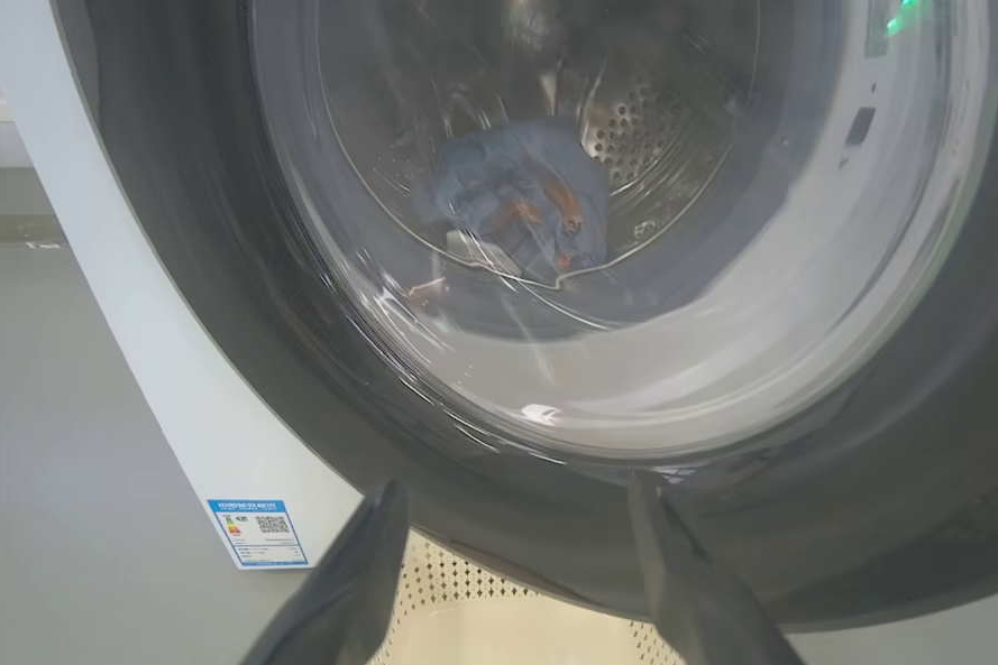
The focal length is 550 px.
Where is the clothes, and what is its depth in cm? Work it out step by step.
Pixel: (521, 206)
Opposite edges: (431, 167), (607, 216)
Size in the image = sqrt((607 - 431)^2 + (216 - 167)^2) = 183 px
Physical size ≈ 14.0 cm
Depth = focal length * physical size / size in the image = 550 * 14.0 / 183 = 42.1 cm
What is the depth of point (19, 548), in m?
0.529
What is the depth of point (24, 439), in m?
0.629
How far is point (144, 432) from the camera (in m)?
0.652
